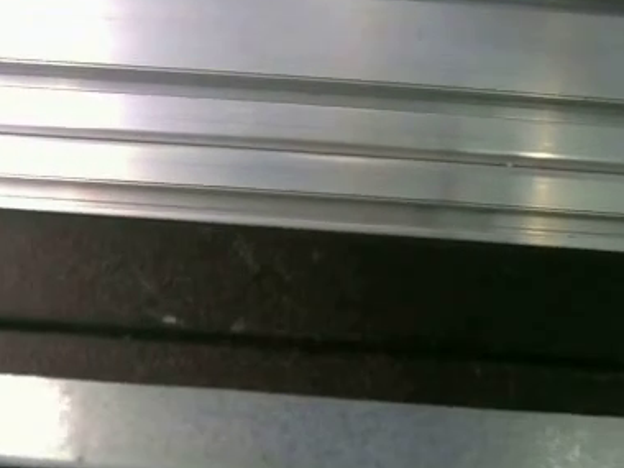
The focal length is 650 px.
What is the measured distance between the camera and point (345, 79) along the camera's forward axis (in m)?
0.234

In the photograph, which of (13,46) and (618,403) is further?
(13,46)

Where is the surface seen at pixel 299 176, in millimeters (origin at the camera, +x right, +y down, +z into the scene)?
(-4, -20, 231)

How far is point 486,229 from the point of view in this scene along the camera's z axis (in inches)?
9.11

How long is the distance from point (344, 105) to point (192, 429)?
0.199 metres

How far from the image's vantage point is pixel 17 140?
0.753ft

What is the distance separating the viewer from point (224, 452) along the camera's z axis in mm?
45

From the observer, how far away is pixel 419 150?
233 millimetres

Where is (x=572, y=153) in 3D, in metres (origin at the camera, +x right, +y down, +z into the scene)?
(0.092, -0.028, 0.235)

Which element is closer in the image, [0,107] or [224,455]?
[224,455]

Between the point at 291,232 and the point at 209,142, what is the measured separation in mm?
192

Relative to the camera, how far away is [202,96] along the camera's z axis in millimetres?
233

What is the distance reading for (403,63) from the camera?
235 millimetres

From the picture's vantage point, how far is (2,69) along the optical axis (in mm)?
231

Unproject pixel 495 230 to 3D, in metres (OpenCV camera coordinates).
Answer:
(0.064, -0.001, 0.231)

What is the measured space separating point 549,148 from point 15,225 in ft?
0.716

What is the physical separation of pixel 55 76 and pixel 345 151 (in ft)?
0.345

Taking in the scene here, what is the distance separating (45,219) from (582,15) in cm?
23.7

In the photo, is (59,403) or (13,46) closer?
(59,403)

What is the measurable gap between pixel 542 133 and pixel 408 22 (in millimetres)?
62

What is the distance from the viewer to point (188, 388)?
4.6 centimetres
